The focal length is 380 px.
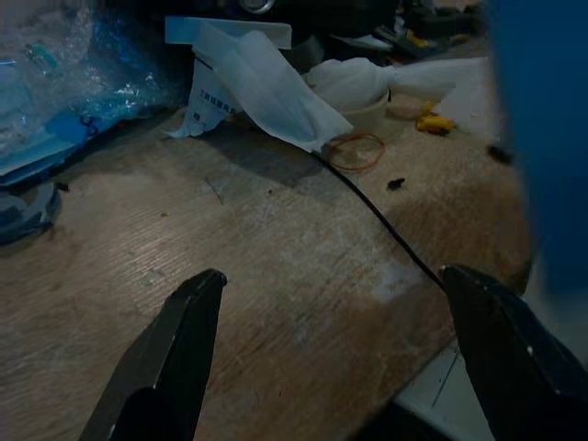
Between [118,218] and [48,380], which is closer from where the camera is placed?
[48,380]

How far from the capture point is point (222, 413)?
15.3 cm

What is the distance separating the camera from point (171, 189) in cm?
25.6

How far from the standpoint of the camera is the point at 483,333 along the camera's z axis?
86 mm

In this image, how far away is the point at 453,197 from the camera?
24.4 cm

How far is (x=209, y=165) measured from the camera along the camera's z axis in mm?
276

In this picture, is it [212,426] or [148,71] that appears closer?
[212,426]

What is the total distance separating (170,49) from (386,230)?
235 millimetres

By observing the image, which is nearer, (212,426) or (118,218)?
(212,426)

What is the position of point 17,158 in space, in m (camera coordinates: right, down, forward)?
(-0.190, -0.043, 0.254)

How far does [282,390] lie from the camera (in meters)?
0.16

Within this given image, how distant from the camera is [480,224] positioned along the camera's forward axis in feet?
0.74

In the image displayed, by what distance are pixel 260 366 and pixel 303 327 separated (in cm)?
2.7

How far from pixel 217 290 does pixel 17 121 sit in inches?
10.30

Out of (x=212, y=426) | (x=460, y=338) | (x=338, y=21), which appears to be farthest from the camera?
(x=338, y=21)

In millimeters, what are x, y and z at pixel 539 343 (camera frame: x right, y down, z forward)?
(46, 23, 71)

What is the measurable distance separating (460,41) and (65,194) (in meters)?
0.43

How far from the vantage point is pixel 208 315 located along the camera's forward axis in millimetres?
95

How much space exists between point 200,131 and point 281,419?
0.22m

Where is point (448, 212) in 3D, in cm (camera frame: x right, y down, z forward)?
(9.4, -0.6, 23.5)

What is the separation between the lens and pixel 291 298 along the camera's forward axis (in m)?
0.19

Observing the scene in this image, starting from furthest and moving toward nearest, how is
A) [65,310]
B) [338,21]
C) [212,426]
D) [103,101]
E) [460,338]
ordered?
[338,21] > [103,101] > [65,310] > [212,426] > [460,338]

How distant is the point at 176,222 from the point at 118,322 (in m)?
0.07
